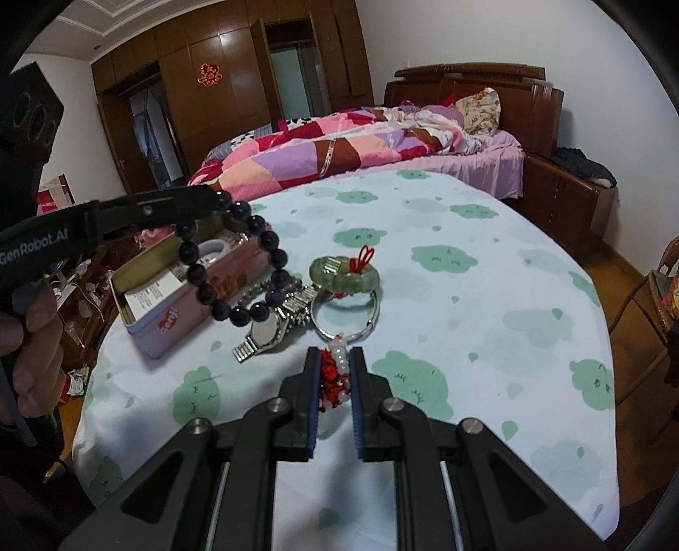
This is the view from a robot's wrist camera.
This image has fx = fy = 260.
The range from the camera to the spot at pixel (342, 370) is 11.2 cm.
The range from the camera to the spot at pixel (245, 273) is 27.8 cm.
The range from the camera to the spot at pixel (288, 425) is 7.3 cm.
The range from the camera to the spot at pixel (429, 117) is 119.1 cm.
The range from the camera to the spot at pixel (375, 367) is 18.1 cm.
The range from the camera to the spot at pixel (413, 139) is 107.4 cm.
